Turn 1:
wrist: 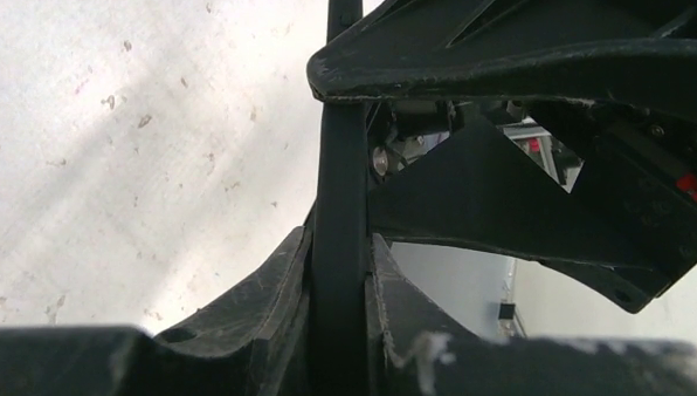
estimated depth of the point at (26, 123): 24.6 centimetres.
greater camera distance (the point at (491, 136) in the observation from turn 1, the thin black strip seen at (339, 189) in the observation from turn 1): The point at (491, 136) in the observation from turn 1.
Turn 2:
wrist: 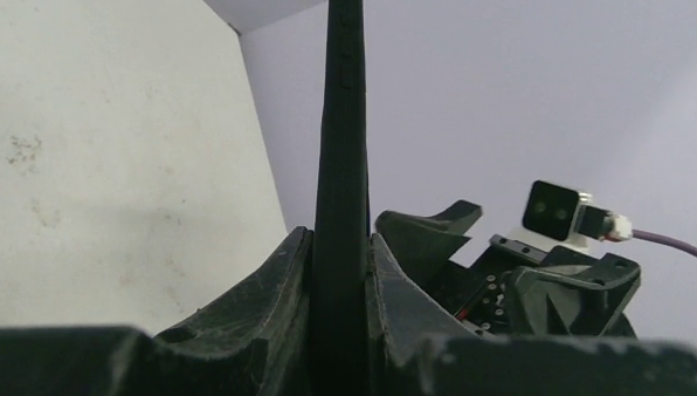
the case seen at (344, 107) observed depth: 13.6 centimetres.
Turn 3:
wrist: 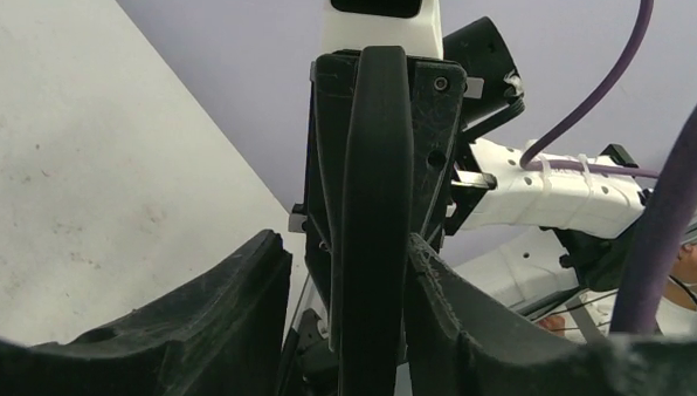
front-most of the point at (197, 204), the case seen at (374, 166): The case seen at (374, 166).
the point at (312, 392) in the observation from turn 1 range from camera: 10.2 centimetres.
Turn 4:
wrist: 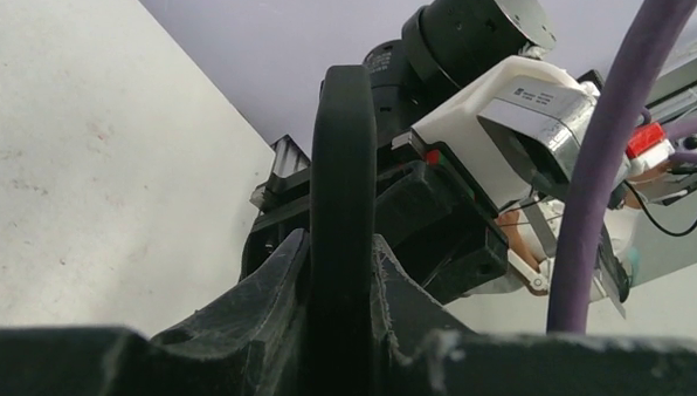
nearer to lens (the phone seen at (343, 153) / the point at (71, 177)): The phone seen at (343, 153).
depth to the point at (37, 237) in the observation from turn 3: 41.7 centimetres.
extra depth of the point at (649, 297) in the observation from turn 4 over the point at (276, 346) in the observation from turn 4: 234.2 centimetres.
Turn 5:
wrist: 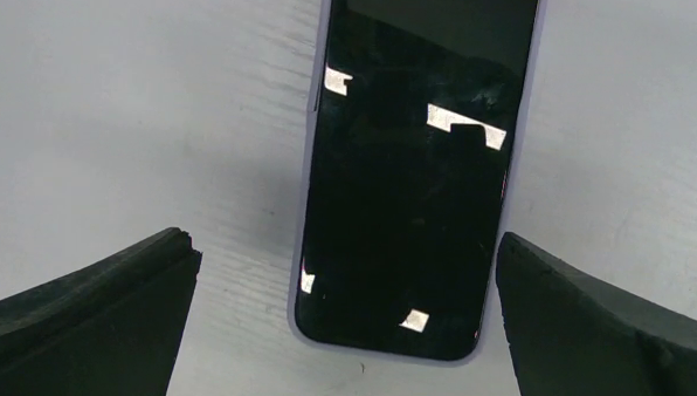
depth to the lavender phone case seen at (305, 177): 18.8 centimetres.
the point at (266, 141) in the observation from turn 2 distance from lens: 93.9 centimetres.
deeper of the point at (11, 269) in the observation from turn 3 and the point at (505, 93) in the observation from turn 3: The point at (11, 269) in the observation from turn 3.
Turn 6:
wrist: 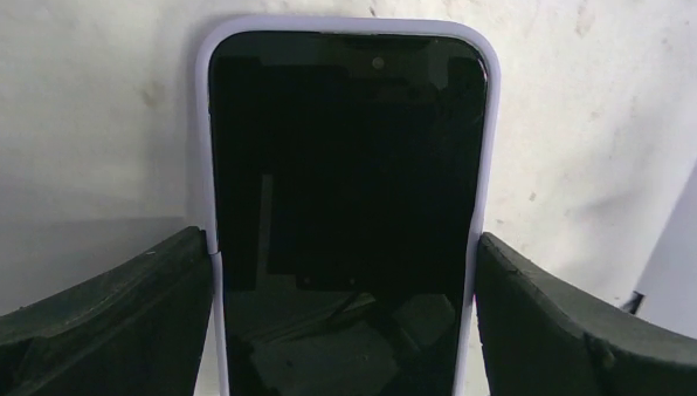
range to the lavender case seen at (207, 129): 12.2 centimetres.
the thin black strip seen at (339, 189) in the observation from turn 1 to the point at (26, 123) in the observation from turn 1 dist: 20.0 centimetres.
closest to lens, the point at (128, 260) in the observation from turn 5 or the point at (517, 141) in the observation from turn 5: The point at (128, 260) in the observation from turn 5.
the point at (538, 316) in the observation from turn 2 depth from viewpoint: 27.1 centimetres.
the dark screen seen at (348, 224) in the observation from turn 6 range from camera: 13.2 centimetres.
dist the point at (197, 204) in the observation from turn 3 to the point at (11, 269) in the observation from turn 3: 25.5 centimetres.
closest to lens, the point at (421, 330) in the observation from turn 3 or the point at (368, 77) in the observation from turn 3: The point at (421, 330) in the observation from turn 3.
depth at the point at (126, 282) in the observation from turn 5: 10.8 centimetres.
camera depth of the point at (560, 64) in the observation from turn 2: 85.3 centimetres.
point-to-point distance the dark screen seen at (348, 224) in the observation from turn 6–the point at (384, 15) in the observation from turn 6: 7.9 centimetres.
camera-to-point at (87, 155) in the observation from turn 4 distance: 49.1 centimetres.
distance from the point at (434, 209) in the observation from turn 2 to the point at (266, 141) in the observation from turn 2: 33.3 centimetres.
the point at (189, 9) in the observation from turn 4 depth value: 74.1 centimetres.
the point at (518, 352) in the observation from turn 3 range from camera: 6.5 centimetres.
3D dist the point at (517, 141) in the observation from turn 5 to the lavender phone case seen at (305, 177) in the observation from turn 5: 7.8 centimetres.
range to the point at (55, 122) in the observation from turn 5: 19.8 centimetres.
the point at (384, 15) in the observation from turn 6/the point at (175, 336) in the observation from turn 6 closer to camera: The point at (175, 336) in the observation from turn 6.
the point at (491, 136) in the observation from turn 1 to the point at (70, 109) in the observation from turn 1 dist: 21.3 centimetres.
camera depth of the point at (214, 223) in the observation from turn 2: 60.6 centimetres.
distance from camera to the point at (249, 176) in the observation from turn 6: 12.6 centimetres.
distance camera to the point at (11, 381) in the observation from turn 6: 6.3 centimetres.
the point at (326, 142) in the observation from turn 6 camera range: 12.5 centimetres.
